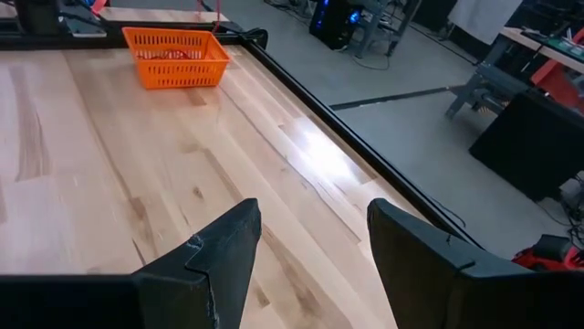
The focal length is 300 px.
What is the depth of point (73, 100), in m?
0.411
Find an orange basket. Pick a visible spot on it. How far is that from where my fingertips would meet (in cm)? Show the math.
Where the fingertips would meet: pixel (319, 214), depth ≈ 10.9 cm
Orange basket: pixel (173, 48), depth ≈ 54.5 cm
Forward = object depth − fingertip depth = 54.5 − 10.9 = 43.6 cm
Right of the fingertips ≈ -22.5 cm
Down from the fingertips ≈ -22.9 cm
Distance = √(forward² + right² + down²) = √(43.6² + (-22.5)² + (-22.9)²) = 54.1 cm
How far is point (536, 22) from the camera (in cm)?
224.9
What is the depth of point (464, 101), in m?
2.787
